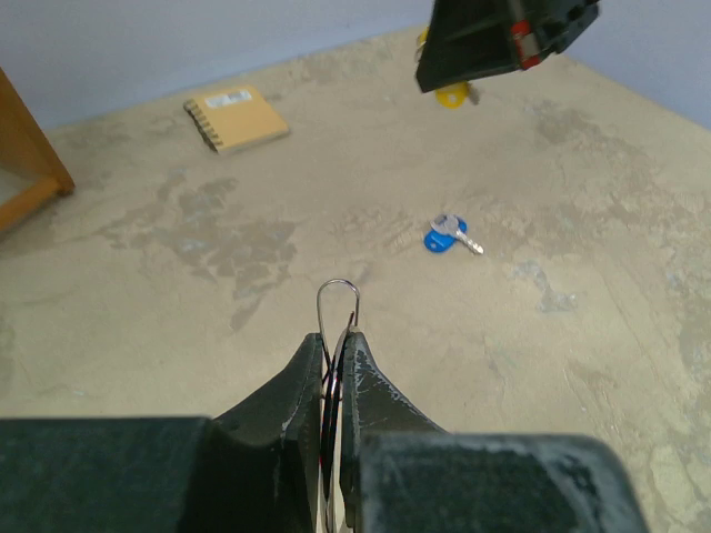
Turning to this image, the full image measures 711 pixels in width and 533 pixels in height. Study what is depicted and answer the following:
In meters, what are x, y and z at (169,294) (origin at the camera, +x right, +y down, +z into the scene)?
(-0.149, 0.019, 0.336)

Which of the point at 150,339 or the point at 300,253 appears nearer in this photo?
the point at 150,339

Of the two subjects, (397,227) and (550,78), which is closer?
(397,227)

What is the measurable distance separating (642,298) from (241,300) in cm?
32.3

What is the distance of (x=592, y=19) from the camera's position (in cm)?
20.4

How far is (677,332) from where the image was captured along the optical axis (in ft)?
1.085

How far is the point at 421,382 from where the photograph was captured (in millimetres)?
299

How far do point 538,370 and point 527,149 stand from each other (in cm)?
26.4

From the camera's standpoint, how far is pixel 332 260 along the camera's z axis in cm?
36.2

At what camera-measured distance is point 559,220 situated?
402mm

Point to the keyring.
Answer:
(337, 291)

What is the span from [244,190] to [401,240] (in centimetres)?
15.8

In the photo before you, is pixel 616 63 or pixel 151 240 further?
pixel 616 63

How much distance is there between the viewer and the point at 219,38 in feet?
1.761

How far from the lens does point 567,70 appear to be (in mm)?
579

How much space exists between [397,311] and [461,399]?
0.080m

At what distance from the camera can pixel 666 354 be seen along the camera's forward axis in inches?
12.54

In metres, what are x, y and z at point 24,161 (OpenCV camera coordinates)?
(-0.297, -0.096, 0.378)
